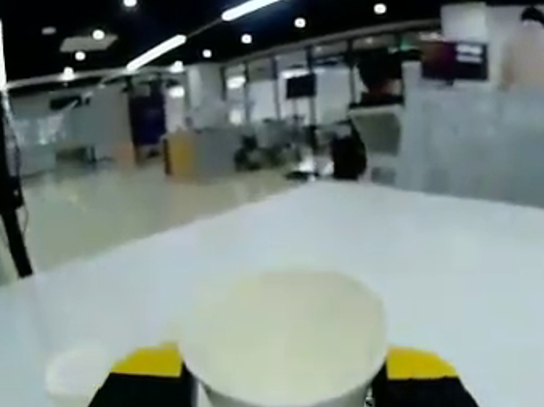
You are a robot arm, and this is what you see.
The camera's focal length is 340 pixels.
what is distance between the white table at (522, 289) and the white paper cup at (284, 361)
Use inches. Just the number. 14.8
Measured from the camera, is the white paper cup at (284, 361) farther than the white table at (522, 289)? Return a boolean. false
Distance from camera to the spot at (95, 213) minus distance to the spot at (345, 359): what is it? Use inches. Just the number. 143.0
Distance of the spot at (133, 274) from the lens? Use inches. Just the number. 18.3
Which one's further back, the spot at (236, 130) or the spot at (217, 348)? spot at (236, 130)
Depth estimate for the spot at (170, 153), please. Use inches. Just the number. 211.5
Could you estimate how far the spot at (347, 207) is from the camera? Use inches. Just the number. 28.2
